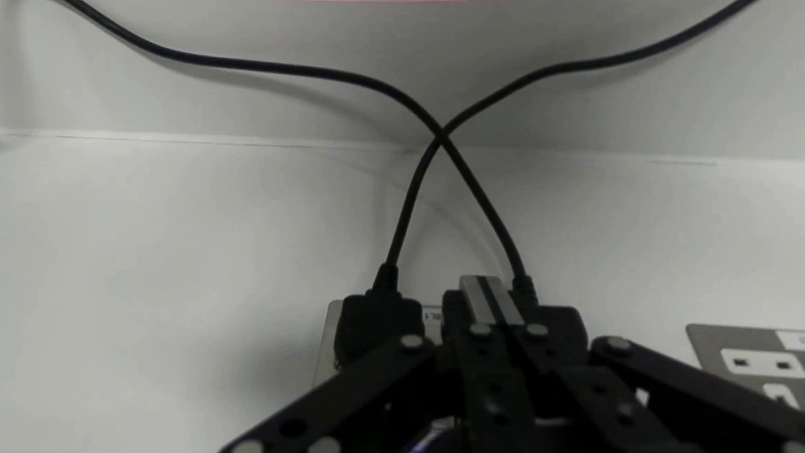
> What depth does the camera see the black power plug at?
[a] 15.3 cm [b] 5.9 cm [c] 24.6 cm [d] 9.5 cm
c
